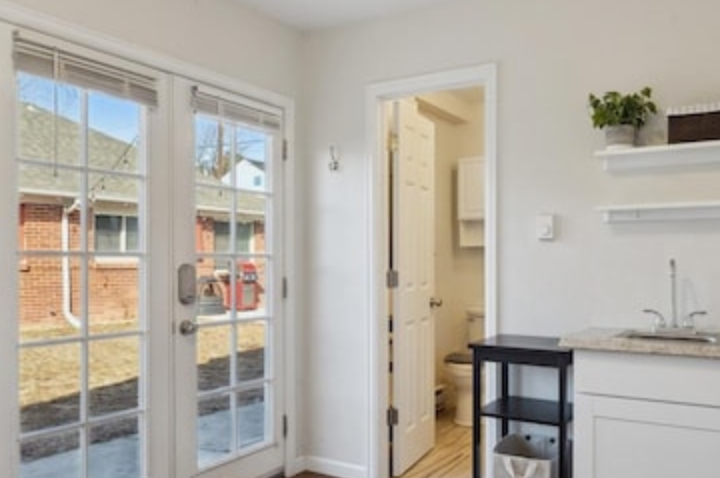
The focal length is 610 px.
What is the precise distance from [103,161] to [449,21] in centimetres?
186

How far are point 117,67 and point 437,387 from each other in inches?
123

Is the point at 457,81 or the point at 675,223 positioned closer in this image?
the point at 675,223

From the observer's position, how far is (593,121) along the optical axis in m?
2.69

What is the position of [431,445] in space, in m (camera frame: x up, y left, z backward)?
(-1.37, -0.48, -3.97)

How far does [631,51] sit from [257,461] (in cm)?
283

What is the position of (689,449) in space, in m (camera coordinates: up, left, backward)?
(-0.77, -1.20, -2.10)

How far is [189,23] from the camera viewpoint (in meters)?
3.07

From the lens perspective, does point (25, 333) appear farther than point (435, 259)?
No

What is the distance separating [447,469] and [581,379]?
1.56 m

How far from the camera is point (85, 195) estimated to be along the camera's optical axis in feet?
8.56

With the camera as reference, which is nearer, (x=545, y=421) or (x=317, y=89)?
(x=545, y=421)

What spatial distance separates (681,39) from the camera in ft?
8.63

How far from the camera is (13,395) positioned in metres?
2.34

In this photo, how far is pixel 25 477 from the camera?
2389 mm

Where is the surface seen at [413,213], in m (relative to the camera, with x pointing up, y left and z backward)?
(0.16, -0.34, -3.78)

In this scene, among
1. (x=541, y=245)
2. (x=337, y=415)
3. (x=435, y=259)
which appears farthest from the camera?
(x=435, y=259)

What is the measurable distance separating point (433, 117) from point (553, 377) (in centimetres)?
269

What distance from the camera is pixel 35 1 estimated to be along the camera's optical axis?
2.47 metres

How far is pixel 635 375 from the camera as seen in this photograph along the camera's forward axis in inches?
87.6

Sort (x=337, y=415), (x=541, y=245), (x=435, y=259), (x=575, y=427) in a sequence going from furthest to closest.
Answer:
1. (x=435, y=259)
2. (x=337, y=415)
3. (x=541, y=245)
4. (x=575, y=427)

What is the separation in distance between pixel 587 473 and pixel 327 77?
2576 mm

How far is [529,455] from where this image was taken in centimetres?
265
